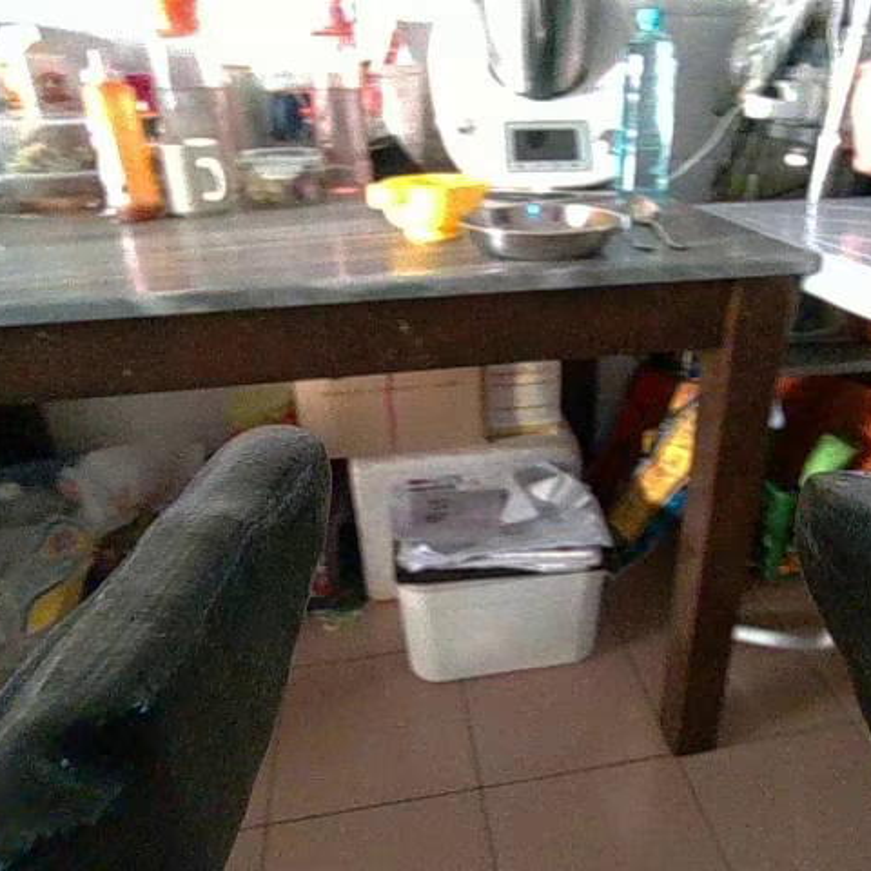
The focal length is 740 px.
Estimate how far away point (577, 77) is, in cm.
104.1
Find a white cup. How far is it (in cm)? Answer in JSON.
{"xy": [193, 176], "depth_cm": 87.8}
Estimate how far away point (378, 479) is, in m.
1.197
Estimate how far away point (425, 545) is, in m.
1.038
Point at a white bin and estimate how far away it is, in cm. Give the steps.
Location: (498, 581)
Edge pixels: (404, 634), (600, 620)
Span in pixels = sqrt((600 - 404)^2 + (634 - 620)^2) = 196 px
True span ≈ 29.9 cm
Depth = focal length * true span / span in pixels = 740 * 29.9 / 196 = 112.9 cm
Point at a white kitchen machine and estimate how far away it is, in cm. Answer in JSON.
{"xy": [541, 100], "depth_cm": 102.3}
